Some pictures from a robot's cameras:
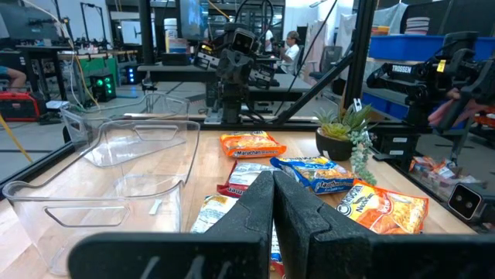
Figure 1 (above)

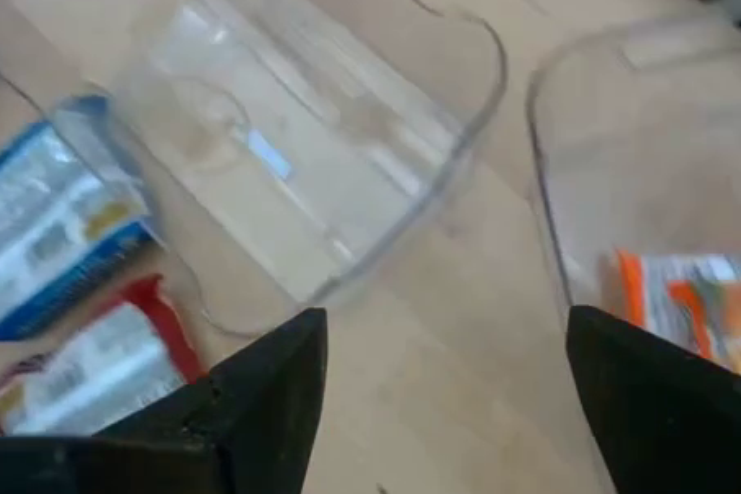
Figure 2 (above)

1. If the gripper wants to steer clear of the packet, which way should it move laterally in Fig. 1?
Left.
